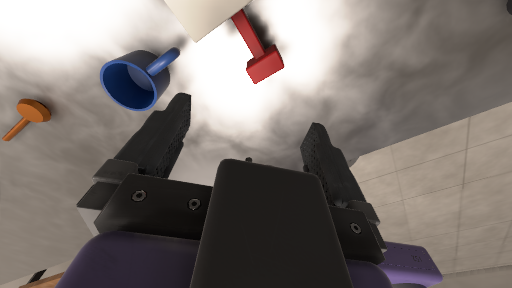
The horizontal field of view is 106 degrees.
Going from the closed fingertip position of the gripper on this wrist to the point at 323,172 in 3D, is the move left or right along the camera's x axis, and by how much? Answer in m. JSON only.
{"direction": "right", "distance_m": 0.046}

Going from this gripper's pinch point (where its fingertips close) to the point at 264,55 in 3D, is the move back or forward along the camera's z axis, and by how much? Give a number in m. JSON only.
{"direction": "forward", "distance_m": 0.057}

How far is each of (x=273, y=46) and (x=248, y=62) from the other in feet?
0.110

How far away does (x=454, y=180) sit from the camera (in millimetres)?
1765

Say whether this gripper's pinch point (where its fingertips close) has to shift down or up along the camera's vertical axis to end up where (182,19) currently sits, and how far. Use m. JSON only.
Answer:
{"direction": "up", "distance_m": 0.104}

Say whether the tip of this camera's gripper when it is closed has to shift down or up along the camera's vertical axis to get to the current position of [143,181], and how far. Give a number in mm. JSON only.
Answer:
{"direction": "down", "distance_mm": 30}

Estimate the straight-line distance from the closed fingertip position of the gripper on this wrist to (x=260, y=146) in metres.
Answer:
0.184

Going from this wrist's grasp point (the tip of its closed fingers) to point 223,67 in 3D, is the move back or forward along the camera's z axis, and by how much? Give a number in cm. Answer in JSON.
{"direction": "forward", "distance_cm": 9.8}

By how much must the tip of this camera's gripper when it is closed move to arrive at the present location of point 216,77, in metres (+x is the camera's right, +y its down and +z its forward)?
(-0.049, -0.074, 0.106)

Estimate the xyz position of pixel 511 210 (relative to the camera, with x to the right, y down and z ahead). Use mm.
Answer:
(2695, 701, 2049)

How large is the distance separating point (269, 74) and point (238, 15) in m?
0.065

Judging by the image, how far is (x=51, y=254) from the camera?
0.652 meters

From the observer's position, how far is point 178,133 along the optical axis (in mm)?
127

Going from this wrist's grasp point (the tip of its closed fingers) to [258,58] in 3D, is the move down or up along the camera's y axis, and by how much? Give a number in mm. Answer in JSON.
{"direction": "up", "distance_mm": 80}

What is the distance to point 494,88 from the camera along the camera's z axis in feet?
0.877

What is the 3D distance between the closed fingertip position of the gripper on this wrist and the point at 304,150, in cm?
4.9

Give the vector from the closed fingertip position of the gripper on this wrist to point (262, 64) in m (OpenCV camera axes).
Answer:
(0.011, -0.070, 0.055)

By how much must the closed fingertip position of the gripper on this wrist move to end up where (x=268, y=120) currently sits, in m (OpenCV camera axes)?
(0.024, -0.020, 0.148)

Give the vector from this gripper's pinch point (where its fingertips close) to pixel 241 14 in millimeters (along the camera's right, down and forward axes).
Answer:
(-10, -114, 38)
